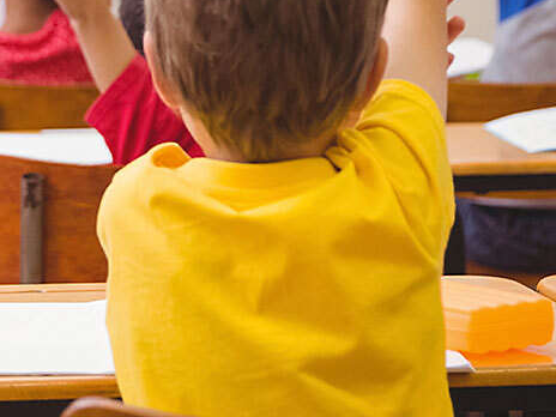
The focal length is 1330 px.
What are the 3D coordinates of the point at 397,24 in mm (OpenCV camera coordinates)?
(101, -156, 1123)

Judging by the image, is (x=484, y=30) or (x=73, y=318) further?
(x=484, y=30)

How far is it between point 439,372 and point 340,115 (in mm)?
202

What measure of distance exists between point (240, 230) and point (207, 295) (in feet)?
0.17

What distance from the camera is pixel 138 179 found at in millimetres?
967

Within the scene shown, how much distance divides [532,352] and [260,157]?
35 cm

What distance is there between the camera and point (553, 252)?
2766 millimetres

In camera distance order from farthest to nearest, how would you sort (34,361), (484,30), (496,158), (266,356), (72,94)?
(484,30)
(72,94)
(496,158)
(34,361)
(266,356)

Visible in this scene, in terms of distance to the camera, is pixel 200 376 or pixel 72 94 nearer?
pixel 200 376

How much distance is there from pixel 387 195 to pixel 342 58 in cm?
10

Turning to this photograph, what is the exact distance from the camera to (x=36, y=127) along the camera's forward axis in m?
2.60

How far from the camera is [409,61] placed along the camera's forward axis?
1.10 m

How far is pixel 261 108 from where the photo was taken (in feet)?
3.09

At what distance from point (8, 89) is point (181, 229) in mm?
1700

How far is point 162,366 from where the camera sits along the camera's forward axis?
0.95 meters

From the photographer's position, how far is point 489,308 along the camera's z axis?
1.15 metres

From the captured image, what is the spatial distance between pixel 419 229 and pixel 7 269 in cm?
98

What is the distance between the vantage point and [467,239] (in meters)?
2.86

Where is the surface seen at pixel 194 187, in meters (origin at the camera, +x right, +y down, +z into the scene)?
(-0.06, -0.02, 0.95)

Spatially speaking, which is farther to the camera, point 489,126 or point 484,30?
point 484,30

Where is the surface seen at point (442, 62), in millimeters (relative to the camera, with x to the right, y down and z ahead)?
(140, -124, 1126)

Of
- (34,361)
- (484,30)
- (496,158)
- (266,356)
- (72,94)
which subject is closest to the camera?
(266,356)

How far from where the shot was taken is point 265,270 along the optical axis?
0.91m
